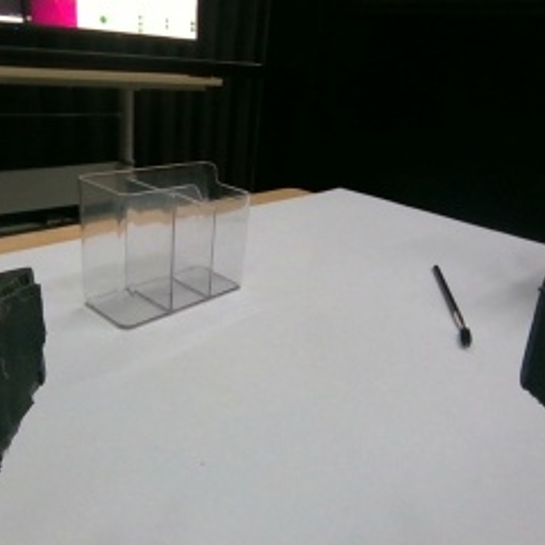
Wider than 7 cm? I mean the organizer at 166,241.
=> yes
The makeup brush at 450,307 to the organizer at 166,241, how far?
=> 25.9 cm
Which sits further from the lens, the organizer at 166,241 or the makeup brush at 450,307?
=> the makeup brush
